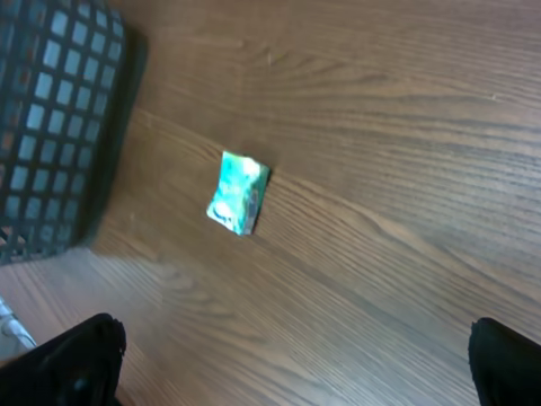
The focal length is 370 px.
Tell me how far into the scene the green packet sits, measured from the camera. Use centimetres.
36.3 cm
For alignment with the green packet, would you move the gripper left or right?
Left
